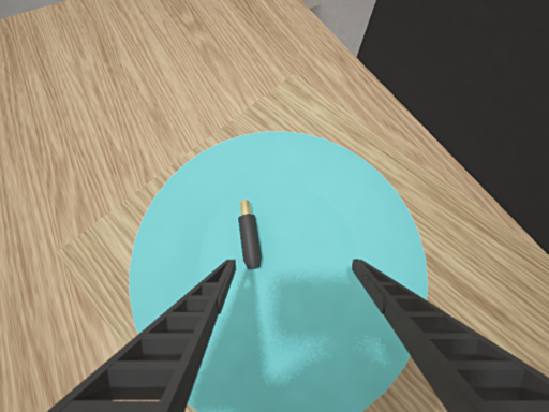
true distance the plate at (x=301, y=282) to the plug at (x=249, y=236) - 5.2 centimetres
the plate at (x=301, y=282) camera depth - 18.2 centimetres
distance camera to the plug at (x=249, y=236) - 18.0 centimetres
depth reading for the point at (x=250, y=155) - 21.3 centimetres
